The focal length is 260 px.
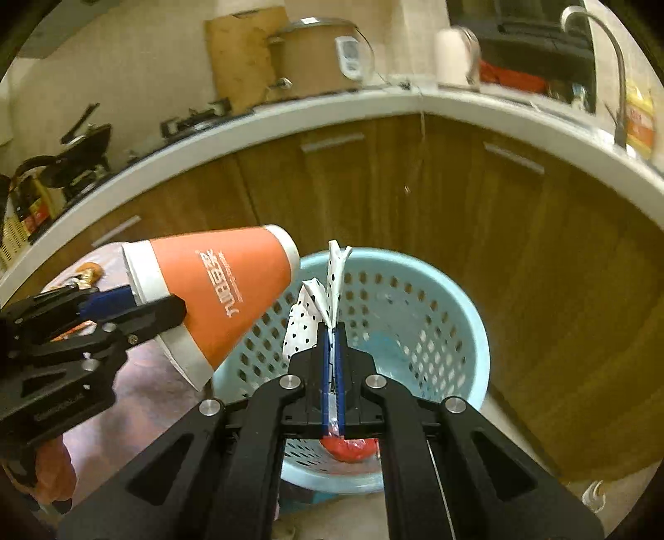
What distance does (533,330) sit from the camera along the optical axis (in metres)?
0.43

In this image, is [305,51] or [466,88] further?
[466,88]

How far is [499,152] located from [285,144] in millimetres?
418

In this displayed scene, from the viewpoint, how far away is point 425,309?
0.30 m

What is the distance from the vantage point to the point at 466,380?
0.644ft

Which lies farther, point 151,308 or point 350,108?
point 350,108

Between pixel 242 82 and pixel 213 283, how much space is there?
36.48 inches

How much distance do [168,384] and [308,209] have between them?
0.46m

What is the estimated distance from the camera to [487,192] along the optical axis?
45.5cm

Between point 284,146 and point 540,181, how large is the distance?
0.49 meters

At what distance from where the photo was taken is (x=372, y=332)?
389mm

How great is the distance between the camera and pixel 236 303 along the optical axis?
153 mm

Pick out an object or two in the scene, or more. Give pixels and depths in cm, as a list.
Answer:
- basket (415, 316): 31.7 cm

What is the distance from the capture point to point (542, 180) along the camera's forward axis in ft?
1.01

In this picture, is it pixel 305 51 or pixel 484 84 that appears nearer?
pixel 305 51

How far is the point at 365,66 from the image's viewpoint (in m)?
0.53

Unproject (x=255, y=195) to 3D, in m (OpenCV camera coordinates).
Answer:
(-0.156, -0.156, 0.494)

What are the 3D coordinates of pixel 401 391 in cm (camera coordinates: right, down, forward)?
(2.2, 3.8, 7.3)
